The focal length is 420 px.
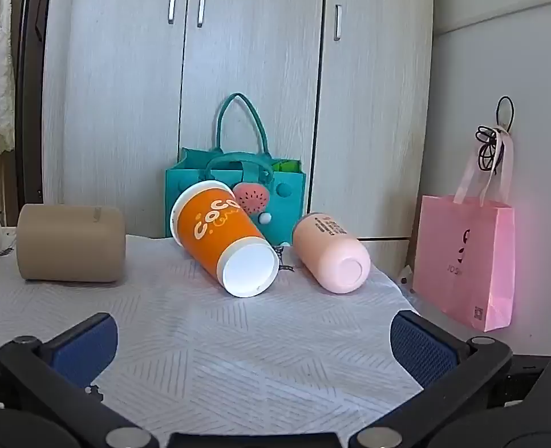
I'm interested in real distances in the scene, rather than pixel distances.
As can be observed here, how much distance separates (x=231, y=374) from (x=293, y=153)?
87.5 cm

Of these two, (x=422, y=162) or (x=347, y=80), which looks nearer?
(x=347, y=80)

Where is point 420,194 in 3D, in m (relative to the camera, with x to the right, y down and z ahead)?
(0.443, -0.090, 1.249)

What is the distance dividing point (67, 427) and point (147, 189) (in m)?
1.028

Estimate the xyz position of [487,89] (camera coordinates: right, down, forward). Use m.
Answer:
(0.535, -0.333, 0.931)

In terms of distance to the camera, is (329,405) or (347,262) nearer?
(329,405)

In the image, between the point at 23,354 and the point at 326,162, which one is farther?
the point at 326,162

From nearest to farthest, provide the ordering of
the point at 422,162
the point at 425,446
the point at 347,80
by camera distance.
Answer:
the point at 425,446 < the point at 347,80 < the point at 422,162

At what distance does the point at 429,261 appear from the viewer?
3.358 feet

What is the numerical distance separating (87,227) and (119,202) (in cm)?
70.1

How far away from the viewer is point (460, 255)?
0.921 metres

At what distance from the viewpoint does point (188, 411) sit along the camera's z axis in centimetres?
24.1

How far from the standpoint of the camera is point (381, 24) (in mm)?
1067

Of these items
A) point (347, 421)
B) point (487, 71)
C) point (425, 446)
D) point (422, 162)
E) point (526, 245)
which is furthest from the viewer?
point (422, 162)

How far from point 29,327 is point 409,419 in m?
0.327

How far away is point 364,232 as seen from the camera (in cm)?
123.4

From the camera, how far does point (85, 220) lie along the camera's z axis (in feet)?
1.208

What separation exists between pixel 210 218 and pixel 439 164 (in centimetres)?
92.9

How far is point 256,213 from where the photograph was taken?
0.899 metres

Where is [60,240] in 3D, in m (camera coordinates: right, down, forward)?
(-0.197, 0.016, 0.354)

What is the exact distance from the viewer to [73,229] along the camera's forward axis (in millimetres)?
360

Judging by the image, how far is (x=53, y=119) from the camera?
3.042ft

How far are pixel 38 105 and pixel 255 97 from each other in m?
0.619
